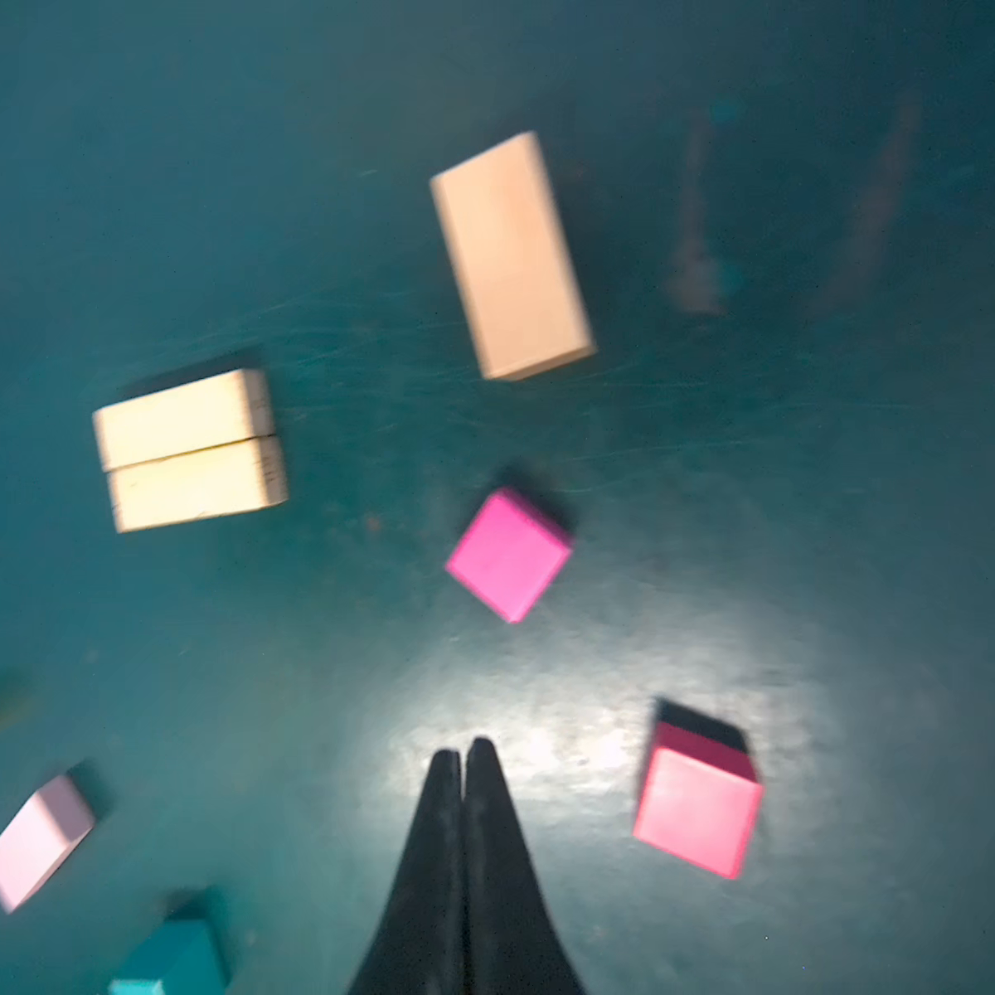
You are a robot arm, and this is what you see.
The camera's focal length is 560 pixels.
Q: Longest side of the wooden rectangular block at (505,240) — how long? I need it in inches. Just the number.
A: 2.4
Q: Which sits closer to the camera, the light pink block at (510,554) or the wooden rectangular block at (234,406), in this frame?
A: light pink block
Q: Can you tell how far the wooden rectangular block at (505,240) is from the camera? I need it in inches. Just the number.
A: 6.4
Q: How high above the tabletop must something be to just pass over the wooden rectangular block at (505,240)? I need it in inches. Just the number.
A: 1.1
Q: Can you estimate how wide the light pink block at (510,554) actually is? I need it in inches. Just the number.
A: 1.2
